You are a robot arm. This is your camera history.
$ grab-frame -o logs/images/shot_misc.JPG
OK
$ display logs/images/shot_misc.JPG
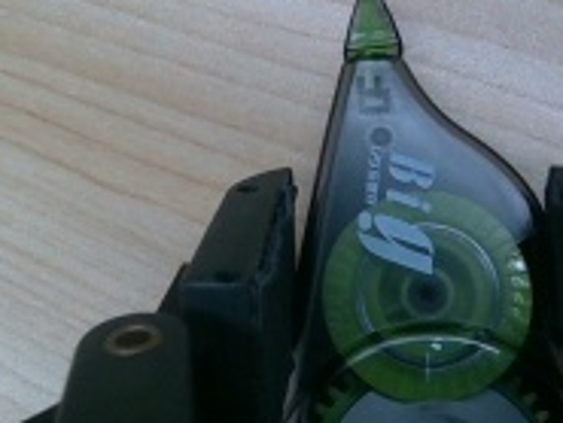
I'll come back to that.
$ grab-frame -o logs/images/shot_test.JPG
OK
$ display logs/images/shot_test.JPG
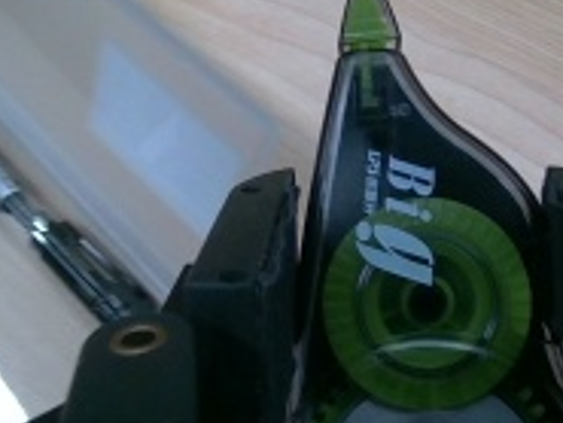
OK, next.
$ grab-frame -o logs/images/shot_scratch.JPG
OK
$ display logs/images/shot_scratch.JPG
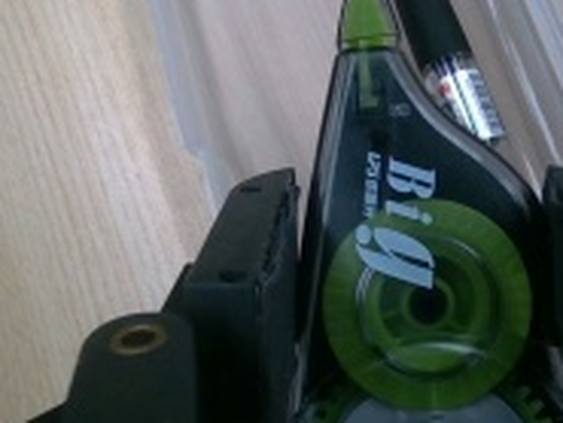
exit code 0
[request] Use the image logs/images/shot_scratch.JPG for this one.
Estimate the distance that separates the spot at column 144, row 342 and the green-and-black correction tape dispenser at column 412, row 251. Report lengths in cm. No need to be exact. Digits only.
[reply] 3
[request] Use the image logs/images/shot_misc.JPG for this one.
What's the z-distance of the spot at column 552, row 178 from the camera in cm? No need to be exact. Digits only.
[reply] 9
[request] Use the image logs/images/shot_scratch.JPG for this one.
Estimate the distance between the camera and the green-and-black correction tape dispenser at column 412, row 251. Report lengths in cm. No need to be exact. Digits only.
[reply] 8
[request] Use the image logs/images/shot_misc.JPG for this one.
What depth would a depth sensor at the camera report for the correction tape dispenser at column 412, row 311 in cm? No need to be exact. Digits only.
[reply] 8
